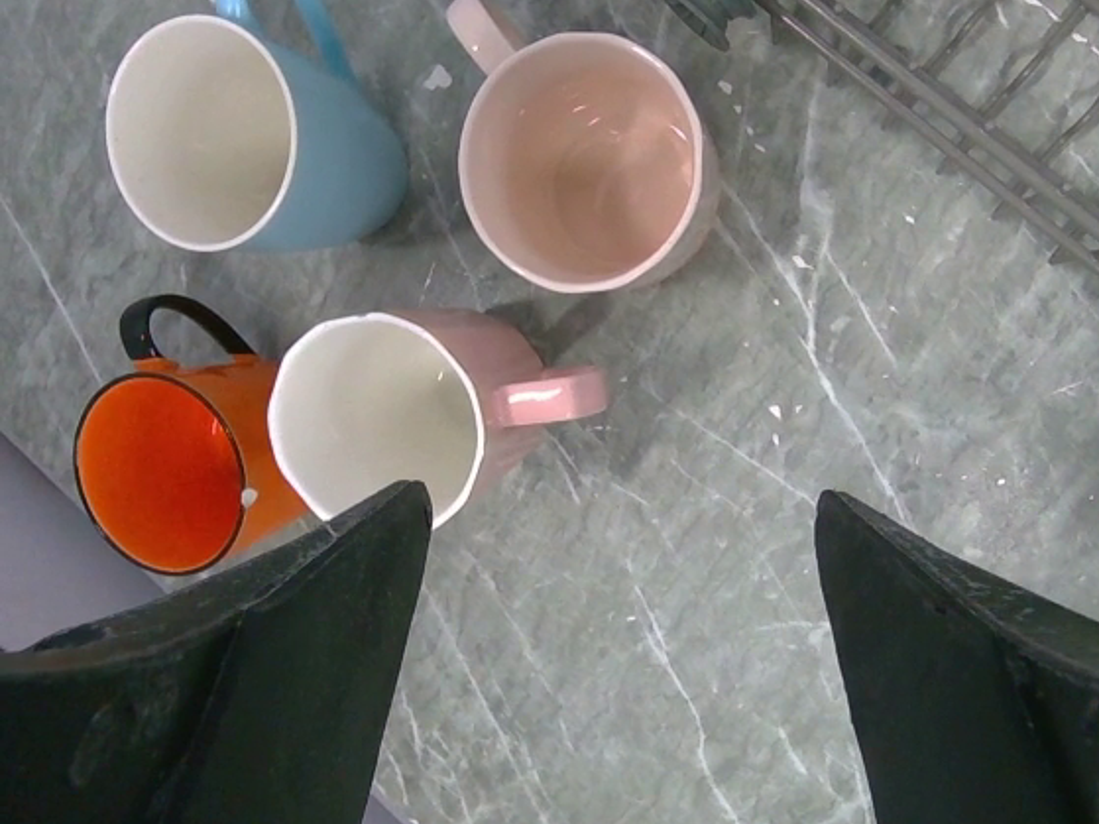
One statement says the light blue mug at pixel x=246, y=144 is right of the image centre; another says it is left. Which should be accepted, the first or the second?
The second
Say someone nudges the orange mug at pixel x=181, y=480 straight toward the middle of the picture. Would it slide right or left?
Right
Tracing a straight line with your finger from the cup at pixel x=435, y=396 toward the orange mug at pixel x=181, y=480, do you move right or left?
Left
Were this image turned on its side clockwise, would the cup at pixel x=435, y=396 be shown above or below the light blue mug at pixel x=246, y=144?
Below
